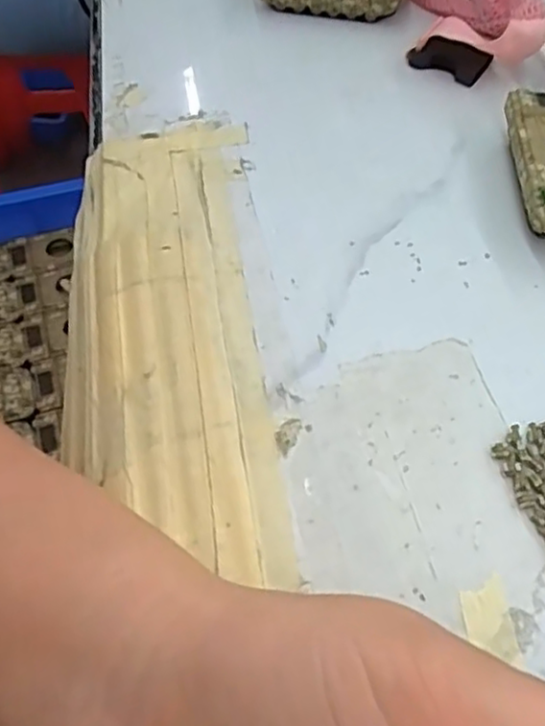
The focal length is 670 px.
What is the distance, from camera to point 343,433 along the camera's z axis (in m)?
0.255

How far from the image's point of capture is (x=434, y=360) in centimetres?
27.1

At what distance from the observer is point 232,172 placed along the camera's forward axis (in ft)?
1.091

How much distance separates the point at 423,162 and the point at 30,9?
0.695m

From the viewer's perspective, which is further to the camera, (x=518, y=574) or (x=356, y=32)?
(x=356, y=32)

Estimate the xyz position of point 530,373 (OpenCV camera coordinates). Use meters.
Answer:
(0.104, 0.004, 0.267)

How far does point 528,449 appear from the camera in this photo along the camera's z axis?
24.6cm

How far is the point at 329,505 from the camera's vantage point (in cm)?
24.1

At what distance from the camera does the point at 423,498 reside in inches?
9.51

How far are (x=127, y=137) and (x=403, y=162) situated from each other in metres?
0.147

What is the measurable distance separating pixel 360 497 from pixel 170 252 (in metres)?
0.133

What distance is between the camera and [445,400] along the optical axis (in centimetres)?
26.1

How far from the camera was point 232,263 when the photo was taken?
300mm

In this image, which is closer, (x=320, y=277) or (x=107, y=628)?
(x=107, y=628)

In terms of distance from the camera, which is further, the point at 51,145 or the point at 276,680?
the point at 51,145

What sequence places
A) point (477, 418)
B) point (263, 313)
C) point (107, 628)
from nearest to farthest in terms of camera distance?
point (107, 628), point (477, 418), point (263, 313)

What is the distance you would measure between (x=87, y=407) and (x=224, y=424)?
0.179 ft

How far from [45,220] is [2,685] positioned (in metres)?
0.547

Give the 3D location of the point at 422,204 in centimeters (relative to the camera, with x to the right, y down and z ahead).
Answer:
(7.4, -7.8, 32.0)

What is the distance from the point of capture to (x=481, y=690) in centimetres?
12.9

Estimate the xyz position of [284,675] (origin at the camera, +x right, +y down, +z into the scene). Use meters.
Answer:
(0.003, 0.060, 0.139)

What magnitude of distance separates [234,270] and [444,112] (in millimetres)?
163

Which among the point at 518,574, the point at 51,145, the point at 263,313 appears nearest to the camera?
the point at 518,574
